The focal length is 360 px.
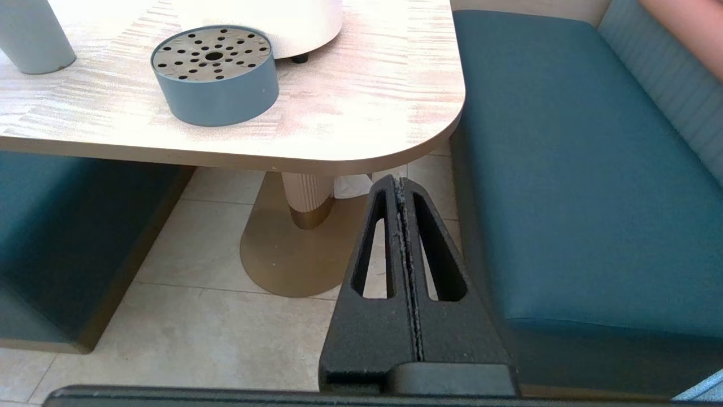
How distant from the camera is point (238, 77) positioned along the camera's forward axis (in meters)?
0.35

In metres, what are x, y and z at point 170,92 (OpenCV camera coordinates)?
(-0.180, -0.105, 0.342)

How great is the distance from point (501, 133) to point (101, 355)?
1139 millimetres

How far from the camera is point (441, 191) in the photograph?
1.35 metres

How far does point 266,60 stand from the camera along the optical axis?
0.37m

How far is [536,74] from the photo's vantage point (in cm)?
102.0

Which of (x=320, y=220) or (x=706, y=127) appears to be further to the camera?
(x=320, y=220)

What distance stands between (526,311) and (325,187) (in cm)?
70.9

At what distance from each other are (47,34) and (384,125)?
405 mm

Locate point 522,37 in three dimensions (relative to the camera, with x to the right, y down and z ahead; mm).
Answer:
(526, -541, 1170)

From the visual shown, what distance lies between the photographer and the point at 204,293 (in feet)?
3.39

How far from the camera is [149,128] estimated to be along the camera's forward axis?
0.37m

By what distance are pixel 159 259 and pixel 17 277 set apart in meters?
0.44

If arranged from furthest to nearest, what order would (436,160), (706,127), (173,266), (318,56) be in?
(436,160) → (173,266) → (706,127) → (318,56)

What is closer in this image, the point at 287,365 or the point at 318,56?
the point at 318,56

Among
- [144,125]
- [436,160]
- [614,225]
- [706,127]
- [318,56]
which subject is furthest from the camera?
[436,160]

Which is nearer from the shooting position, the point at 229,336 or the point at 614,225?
the point at 614,225

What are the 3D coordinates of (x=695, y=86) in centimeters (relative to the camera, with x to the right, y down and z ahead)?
(80.9, -28.2, 86.2)

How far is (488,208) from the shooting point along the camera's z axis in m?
0.72

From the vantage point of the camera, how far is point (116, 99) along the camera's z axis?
1.314 ft

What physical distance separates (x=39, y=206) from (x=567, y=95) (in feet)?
4.06

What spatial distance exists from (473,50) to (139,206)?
109.1 cm

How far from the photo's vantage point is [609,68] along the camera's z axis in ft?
3.40
